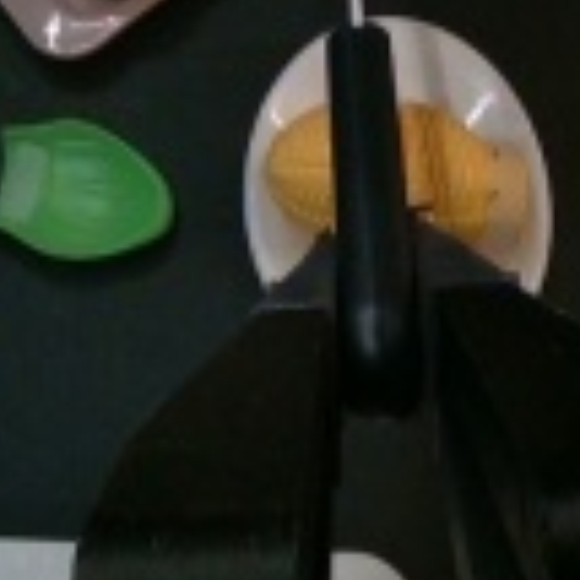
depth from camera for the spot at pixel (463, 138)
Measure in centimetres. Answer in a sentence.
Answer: The z-distance from the camera to the spot at pixel (463, 138) is 23.8 centimetres.
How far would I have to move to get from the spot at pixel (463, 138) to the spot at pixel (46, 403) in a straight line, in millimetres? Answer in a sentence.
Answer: The real-world distance between the spot at pixel (463, 138) and the spot at pixel (46, 403) is approximately 133 millimetres.
